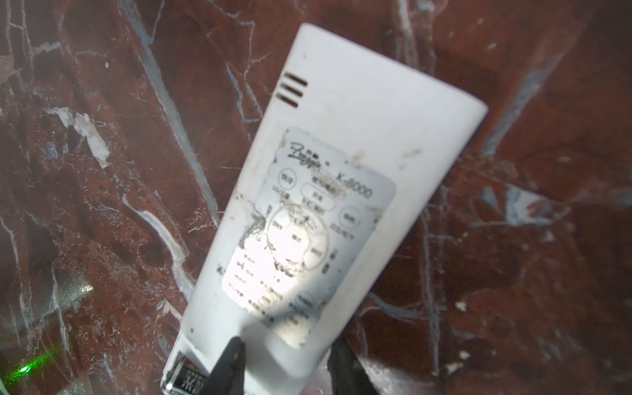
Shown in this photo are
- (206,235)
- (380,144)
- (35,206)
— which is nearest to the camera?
(380,144)

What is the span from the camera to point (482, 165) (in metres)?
0.083

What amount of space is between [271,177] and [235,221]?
20 mm

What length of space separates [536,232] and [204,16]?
0.434ft

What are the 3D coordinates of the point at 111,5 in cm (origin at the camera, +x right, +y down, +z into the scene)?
(-9.5, -8.4, 11.1)

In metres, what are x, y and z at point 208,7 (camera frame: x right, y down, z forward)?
(-0.043, -0.070, 0.099)

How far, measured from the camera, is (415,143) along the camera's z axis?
0.230 feet

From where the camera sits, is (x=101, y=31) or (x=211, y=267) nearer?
(x=211, y=267)

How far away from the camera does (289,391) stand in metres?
0.092

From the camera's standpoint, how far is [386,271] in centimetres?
9.4

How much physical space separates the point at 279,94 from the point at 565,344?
0.348 ft

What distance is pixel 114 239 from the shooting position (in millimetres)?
130

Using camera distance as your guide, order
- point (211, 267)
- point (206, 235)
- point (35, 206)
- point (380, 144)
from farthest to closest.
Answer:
point (35, 206) > point (206, 235) > point (211, 267) > point (380, 144)

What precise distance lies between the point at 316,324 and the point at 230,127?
0.248 ft

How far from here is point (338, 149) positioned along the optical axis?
0.075 metres

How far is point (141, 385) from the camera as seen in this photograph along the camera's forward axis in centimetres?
13.8

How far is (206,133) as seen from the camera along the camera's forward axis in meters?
0.106

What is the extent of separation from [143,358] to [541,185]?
0.616 feet

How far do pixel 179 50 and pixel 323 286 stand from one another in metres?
0.106

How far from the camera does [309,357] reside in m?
0.087

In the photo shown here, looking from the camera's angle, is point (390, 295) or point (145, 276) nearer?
point (390, 295)

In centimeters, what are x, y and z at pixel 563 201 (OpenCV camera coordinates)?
(6.6, 0.1, 8.0)

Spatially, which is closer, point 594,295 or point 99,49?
point 594,295
